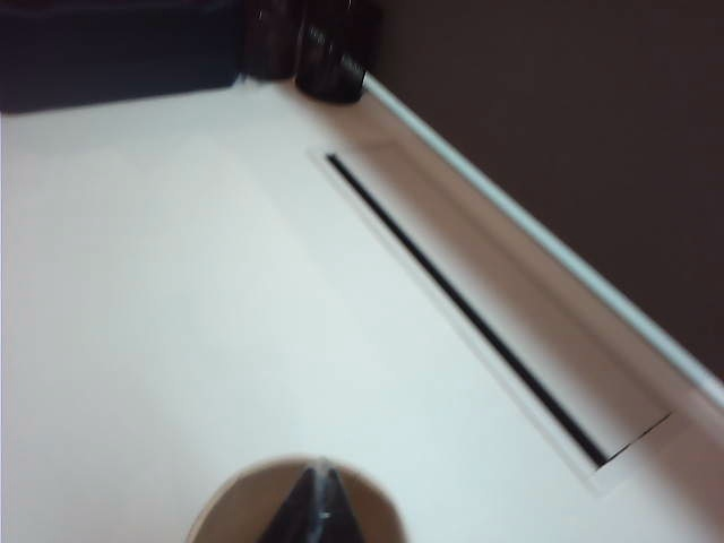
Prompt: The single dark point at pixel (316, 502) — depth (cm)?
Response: Its depth is about 8.2 centimeters.

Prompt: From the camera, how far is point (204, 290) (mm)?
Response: Roughly 367 millimeters.

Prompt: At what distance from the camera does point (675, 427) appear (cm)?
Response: Depth: 37.3 centimeters.

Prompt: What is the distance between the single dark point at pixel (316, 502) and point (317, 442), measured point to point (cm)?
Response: I get 23.1 centimeters.

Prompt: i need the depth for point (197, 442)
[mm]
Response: Its depth is about 287 millimeters.

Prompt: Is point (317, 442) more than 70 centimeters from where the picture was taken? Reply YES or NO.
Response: NO.

